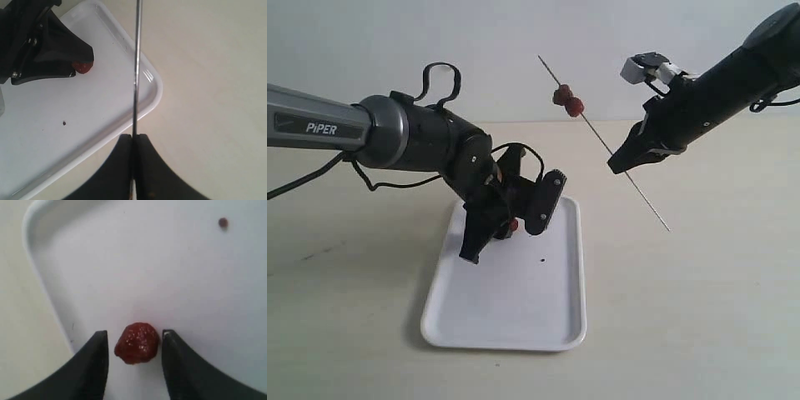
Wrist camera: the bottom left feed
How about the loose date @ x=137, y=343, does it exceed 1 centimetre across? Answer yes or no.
yes
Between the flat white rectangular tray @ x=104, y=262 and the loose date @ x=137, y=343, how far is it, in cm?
roughly 5 centimetres
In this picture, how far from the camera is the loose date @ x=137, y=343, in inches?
roughly 5 inches
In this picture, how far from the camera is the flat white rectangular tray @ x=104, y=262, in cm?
roughly 13 centimetres
